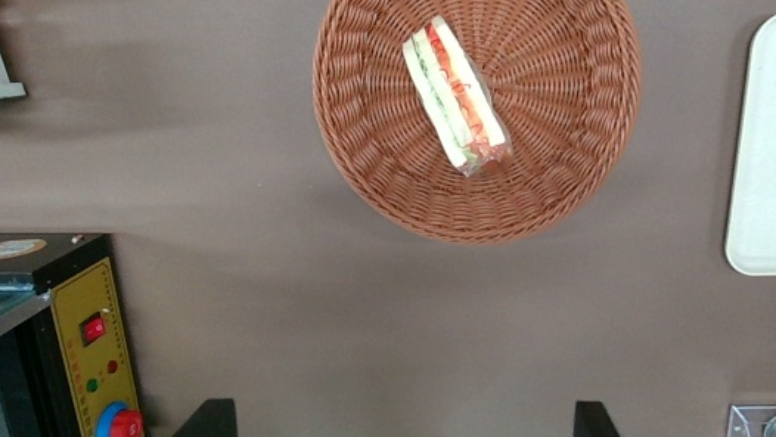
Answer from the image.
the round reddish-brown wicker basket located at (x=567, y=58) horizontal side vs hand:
right
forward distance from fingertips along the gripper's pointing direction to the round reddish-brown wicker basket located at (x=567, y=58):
41 centimeters
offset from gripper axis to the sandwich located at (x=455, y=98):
right 2 centimeters, up 10 centimeters
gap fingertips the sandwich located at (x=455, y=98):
35 centimeters
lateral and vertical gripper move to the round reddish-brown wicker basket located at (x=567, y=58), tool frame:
right 12 centimeters, up 15 centimeters
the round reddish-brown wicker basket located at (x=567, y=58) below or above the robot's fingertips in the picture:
above
